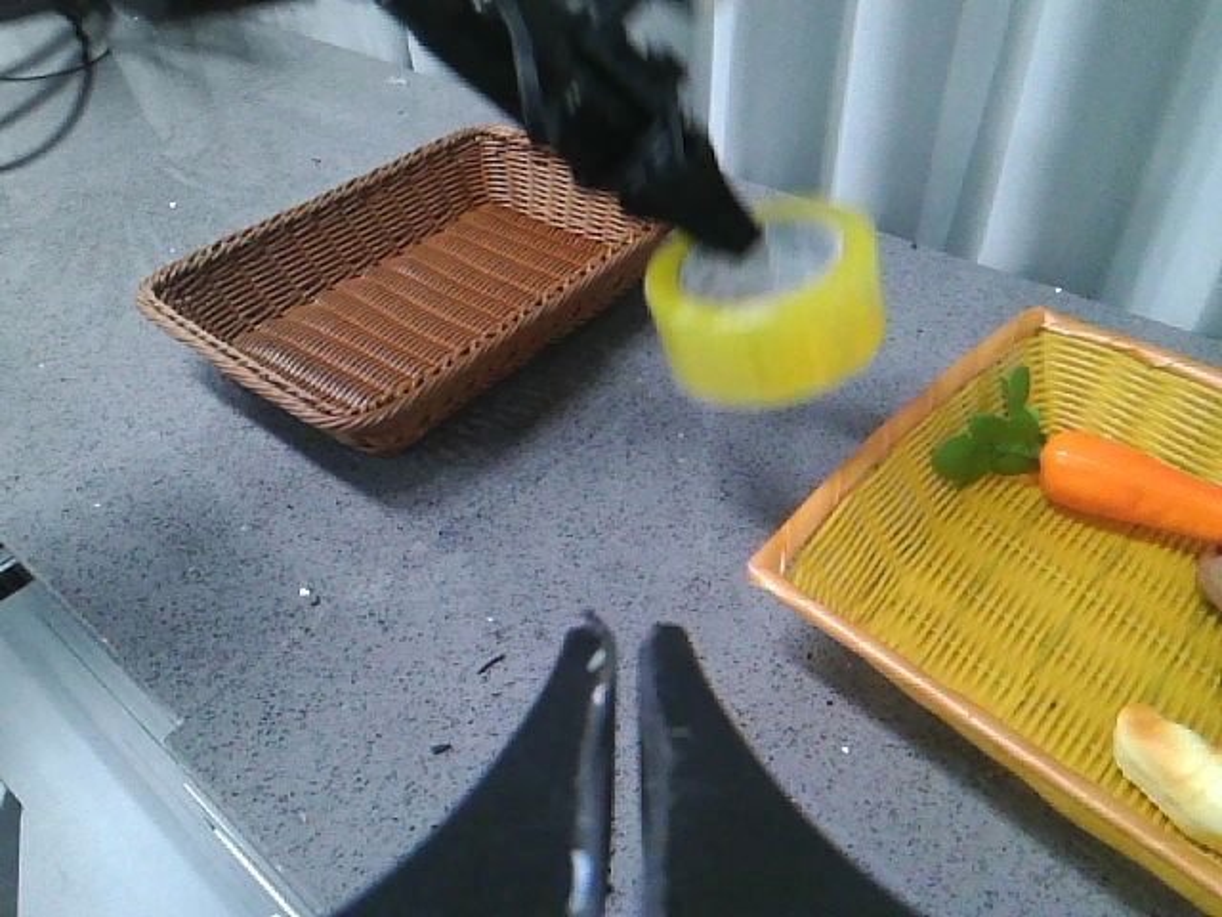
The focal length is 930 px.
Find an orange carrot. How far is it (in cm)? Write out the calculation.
Pixel: (1096, 476)
Opposite edges: (1125, 520), (1142, 454)
Apparent size = √((1142 − 1125)² + (520 − 454)²) = 68 px
Actual size ≈ 3.6 cm
Distance = focal length × actual size / apparent size = 930 × 3.6 / 68 = 49.2 cm
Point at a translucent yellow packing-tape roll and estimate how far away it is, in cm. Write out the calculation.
Pixel: (770, 348)
Opposite edges: (663, 344), (878, 265)
Apparent size = √((878 − 663)² + (344 − 265)²) = 229 px
Actual size ≈ 9.9 cm
Distance = focal length × actual size / apparent size = 930 × 9.9 / 229 = 40.2 cm
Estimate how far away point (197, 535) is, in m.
0.540
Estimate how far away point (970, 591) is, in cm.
47.6
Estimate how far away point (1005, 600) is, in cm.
47.2
